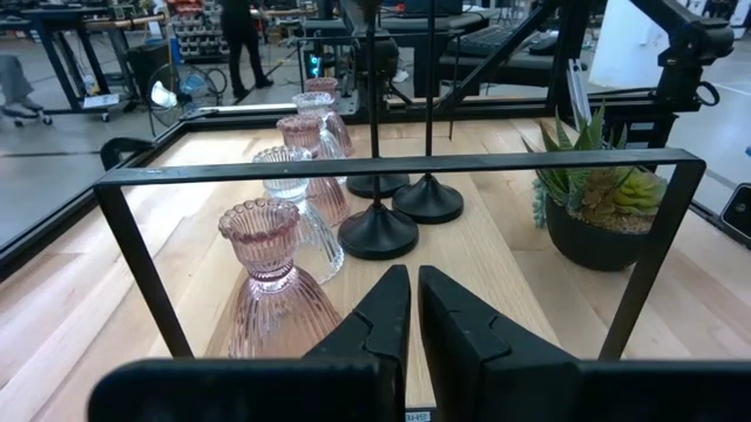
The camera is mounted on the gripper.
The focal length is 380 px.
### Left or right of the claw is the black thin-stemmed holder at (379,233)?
Left.

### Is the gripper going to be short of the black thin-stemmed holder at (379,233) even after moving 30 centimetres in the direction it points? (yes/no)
No.

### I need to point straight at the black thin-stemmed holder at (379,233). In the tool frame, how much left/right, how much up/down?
1.0 centimetres left, 9.0 centimetres down.

